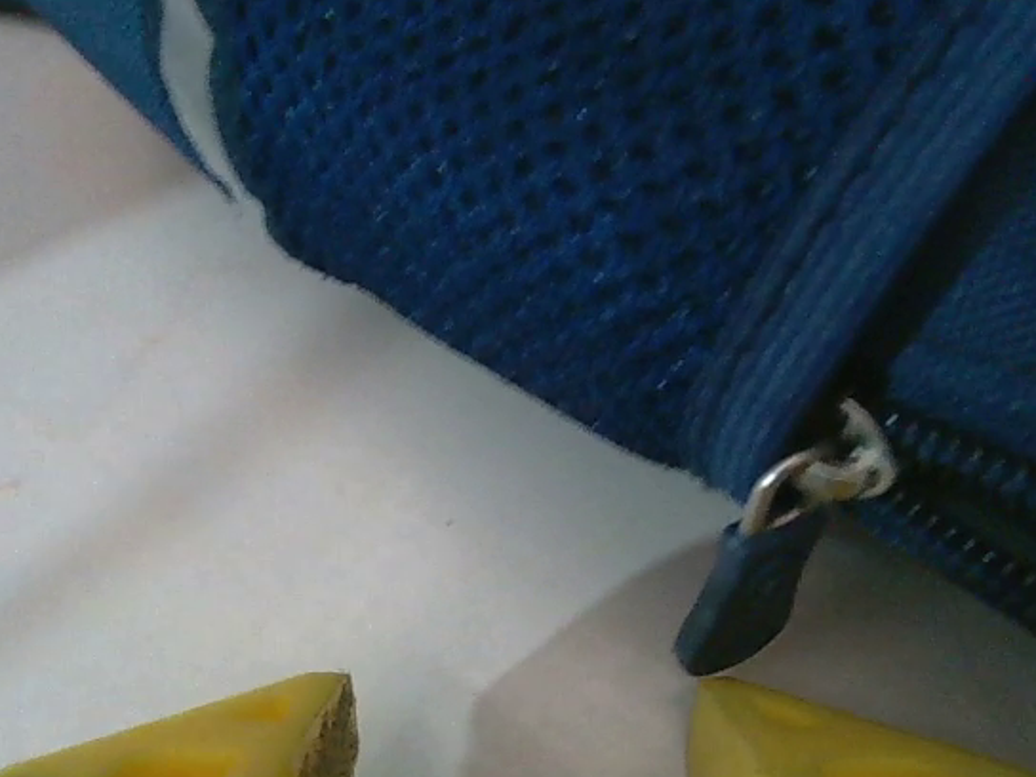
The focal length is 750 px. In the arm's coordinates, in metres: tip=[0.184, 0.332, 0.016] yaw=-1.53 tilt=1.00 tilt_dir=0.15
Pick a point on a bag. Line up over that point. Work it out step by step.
Bag: at (711, 204)
Where the gripper would land: (532, 724)
Gap right in the image ≈ 0.022 m
Gap up in the image ≈ 0.027 m
Image right, in the arm's axes = (cos(yaw), sin(yaw)) = (cos(-1.53), sin(-1.53)) = (0.041, -0.999)
Image up, in the arm's axes = (-sin(yaw), cos(yaw)) = (0.999, 0.041)
Move = gap right * image right + gap up * image up = 0.022 * (0.041, -0.999) + 0.027 * (0.999, 0.041) = (0.028, -0.021) m
Goal = tip + move = (0.184, 0.332) + (0.028, -0.021) = (0.212, 0.311) m
Length of the move = sqrt(0.028^2 + (-0.021)^2) = 0.035 m
Lined up already (within 0.02 m)? 0.035 >= 0.02, so no
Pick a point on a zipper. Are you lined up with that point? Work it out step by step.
Zipper: at (1027, 537)
Where the gripper would land: (532, 724)
Gap right in the image ≈ 0.044 m
Gap up in the image ≈ 0.005 m
Image right, in the arm's axes = (cos(yaw), sin(yaw)) = (cos(-1.53), sin(-1.53)) = (0.041, -0.999)
Image up, in the arm's axes = (-sin(yaw), cos(yaw)) = (0.999, 0.041)
Move = gap right * image right + gap up * image up = 0.044 * (0.041, -0.999) + 0.005 * (0.999, 0.041) = (0.007, -0.044) m
Goal = tip + move = (0.184, 0.332) + (0.007, -0.044) = (0.191, 0.288) m
Length of the move = sqrt(0.007^2 + (-0.044)^2) = 0.045 m
Lined up (within 0.02 m)? 0.045 >= 0.02, so no
